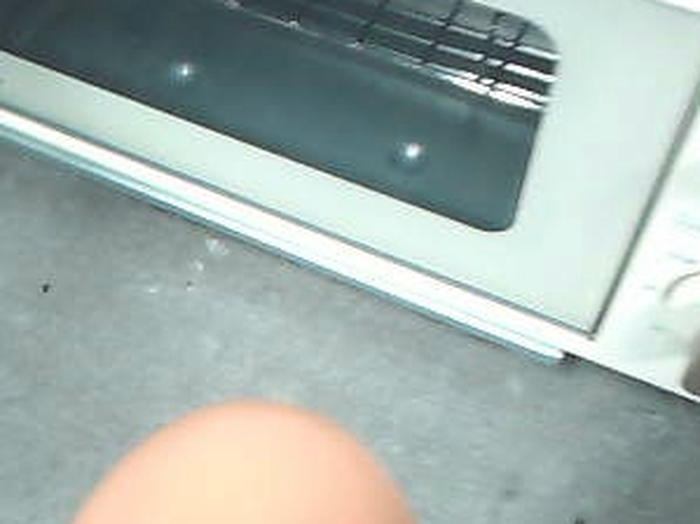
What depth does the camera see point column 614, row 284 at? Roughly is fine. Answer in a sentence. Looking through the camera, point column 614, row 284 is about 33 cm away.
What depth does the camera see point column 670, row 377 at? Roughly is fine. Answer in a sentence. Looking through the camera, point column 670, row 377 is about 35 cm away.
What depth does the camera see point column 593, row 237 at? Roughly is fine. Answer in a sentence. Looking through the camera, point column 593, row 237 is about 32 cm away.
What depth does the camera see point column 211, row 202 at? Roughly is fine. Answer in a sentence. Looking through the camera, point column 211, row 202 is about 39 cm away.
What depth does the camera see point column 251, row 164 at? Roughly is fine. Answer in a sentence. Looking through the camera, point column 251, row 164 is about 37 cm away.
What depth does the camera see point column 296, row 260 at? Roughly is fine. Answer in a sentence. Looking through the camera, point column 296, row 260 is about 41 cm away.
